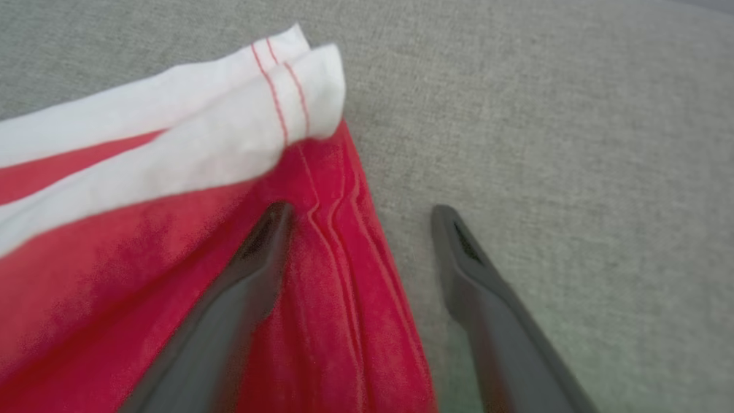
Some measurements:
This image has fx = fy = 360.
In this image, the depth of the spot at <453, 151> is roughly 107 mm.
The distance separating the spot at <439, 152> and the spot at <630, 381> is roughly 77 mm.
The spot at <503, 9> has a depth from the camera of 131 mm.
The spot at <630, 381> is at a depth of 88 mm.
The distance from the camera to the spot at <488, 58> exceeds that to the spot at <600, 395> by 33 mm.
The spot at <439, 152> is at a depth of 107 mm.
